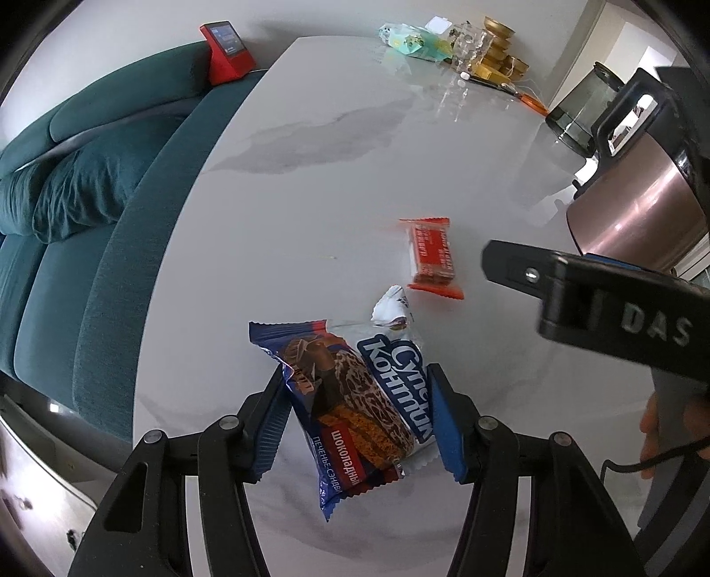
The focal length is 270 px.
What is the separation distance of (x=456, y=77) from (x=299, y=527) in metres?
0.721

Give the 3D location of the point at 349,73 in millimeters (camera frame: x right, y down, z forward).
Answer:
(-10, -343, 310)

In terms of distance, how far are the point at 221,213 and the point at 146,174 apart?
0.339 m

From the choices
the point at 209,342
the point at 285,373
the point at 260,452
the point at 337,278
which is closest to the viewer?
the point at 260,452

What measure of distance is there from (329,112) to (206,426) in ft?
0.971

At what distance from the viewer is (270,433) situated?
80 millimetres

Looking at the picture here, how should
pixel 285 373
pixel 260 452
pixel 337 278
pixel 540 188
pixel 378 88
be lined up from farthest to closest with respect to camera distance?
pixel 378 88 → pixel 540 188 → pixel 337 278 → pixel 285 373 → pixel 260 452

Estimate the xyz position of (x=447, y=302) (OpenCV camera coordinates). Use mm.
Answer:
(57, 2, 163)

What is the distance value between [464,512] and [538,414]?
8.1 centimetres

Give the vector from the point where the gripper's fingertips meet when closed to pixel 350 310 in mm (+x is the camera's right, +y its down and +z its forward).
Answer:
(-3, -29, 19)

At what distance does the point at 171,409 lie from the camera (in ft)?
0.357

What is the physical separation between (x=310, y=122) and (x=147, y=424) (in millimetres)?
279

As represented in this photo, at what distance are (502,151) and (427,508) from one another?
0.376m

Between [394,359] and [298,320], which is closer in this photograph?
[394,359]

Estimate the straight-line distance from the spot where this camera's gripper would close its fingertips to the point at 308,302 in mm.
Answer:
45

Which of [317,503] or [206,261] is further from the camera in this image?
[206,261]

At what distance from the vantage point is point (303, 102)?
0.246 m

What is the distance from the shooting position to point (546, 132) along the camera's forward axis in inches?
15.48

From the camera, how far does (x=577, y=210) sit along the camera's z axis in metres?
0.224

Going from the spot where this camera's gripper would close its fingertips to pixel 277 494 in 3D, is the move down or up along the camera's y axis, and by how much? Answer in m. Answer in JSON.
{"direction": "down", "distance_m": 0.059}

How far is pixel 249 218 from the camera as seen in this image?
0.543 feet

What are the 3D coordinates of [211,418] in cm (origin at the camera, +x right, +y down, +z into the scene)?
(-7.2, 5.9, 11.2)

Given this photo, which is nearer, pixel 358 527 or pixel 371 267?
pixel 358 527

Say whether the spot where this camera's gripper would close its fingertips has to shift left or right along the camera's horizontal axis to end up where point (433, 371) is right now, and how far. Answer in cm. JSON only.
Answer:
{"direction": "right", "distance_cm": 3.1}

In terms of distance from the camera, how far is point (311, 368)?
97 mm

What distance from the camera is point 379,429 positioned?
0.091 metres

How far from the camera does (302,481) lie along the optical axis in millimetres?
108
